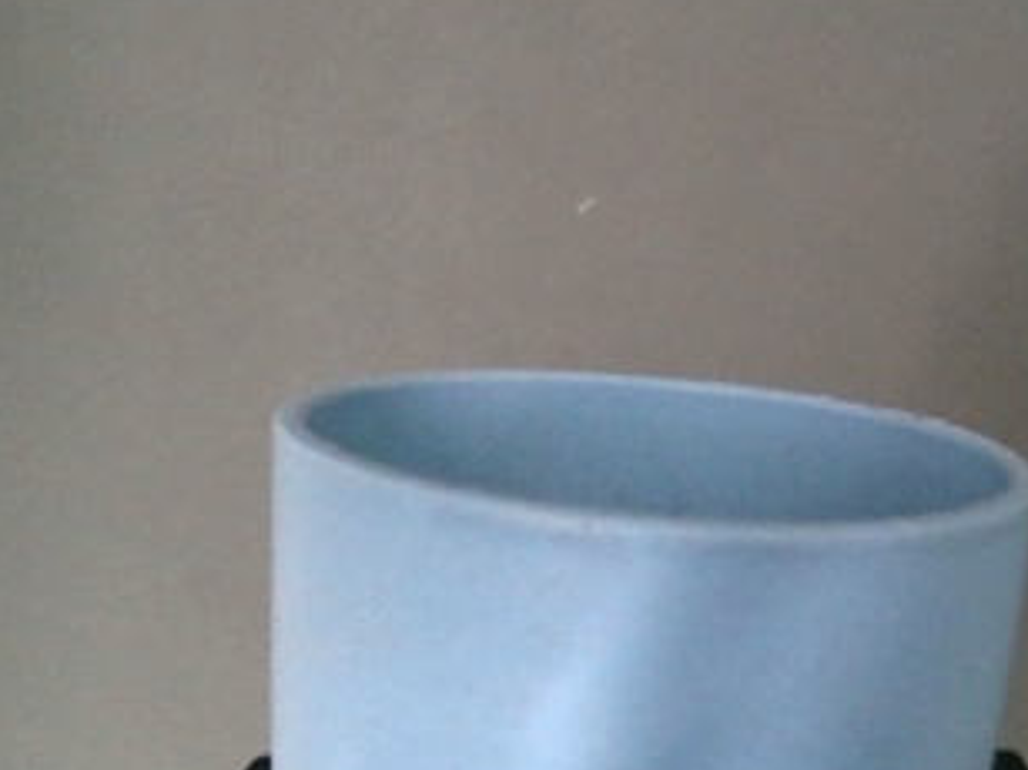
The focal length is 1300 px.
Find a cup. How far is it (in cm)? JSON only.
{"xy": [637, 654], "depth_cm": 10.2}
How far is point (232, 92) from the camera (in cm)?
54.4
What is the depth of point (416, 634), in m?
0.107
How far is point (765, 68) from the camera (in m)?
0.511
